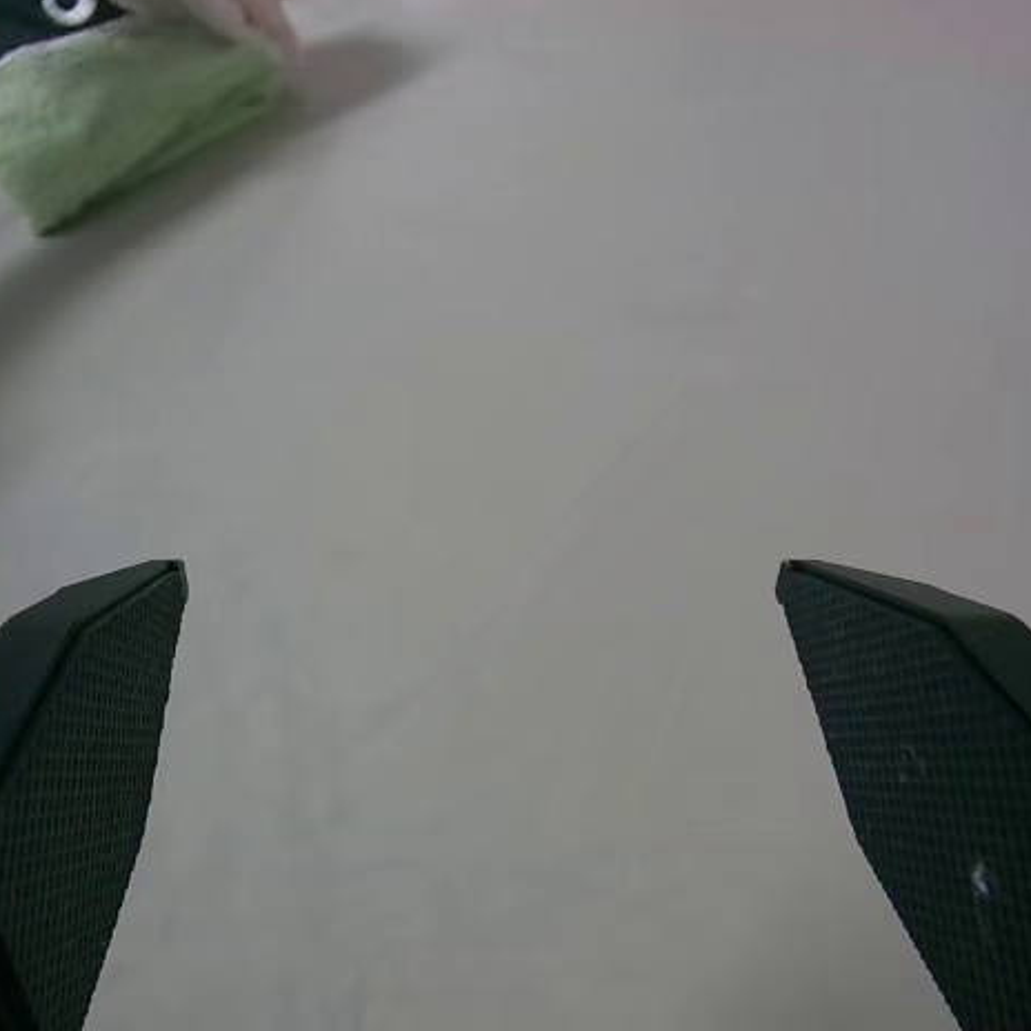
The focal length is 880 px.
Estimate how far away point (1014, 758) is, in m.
0.064
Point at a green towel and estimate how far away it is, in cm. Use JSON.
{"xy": [83, 114], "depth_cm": 41.9}
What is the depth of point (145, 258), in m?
0.386
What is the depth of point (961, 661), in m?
0.071
